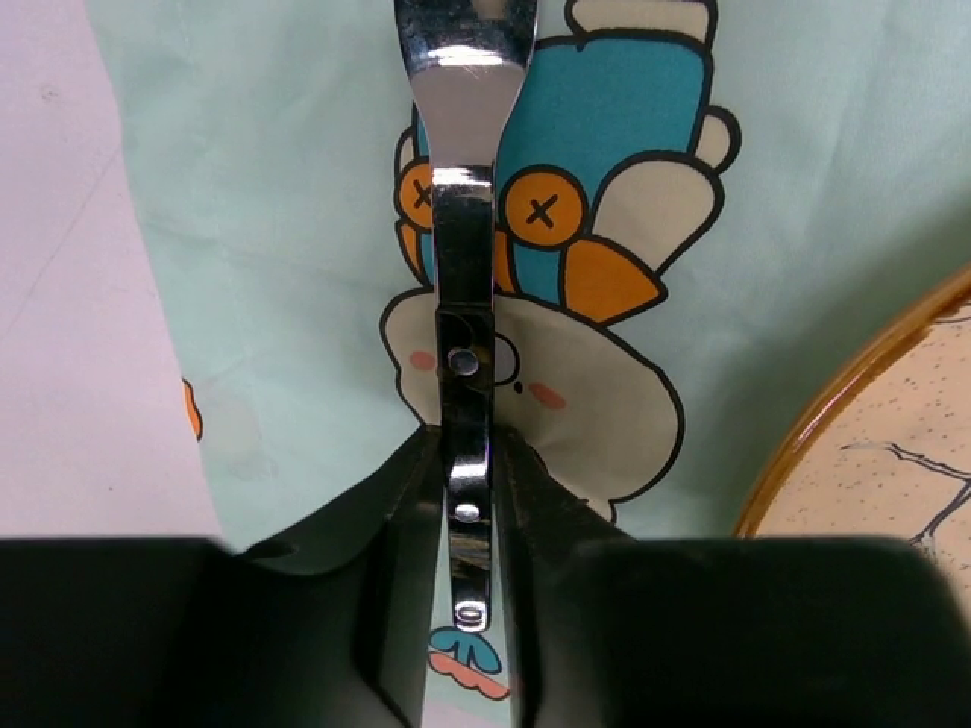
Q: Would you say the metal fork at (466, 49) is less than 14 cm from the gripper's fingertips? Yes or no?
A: yes
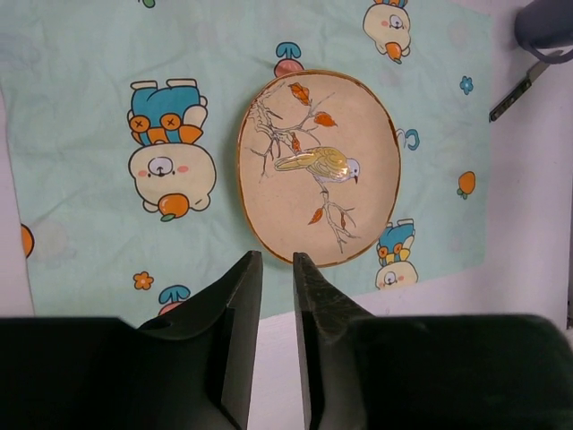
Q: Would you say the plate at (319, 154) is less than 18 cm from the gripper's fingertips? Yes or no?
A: no
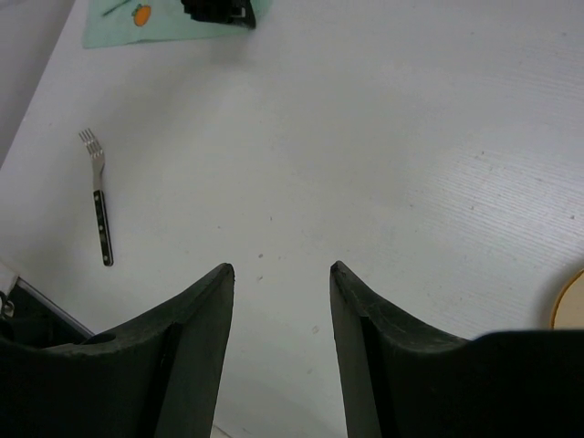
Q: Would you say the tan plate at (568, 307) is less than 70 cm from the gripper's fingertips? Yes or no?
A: yes
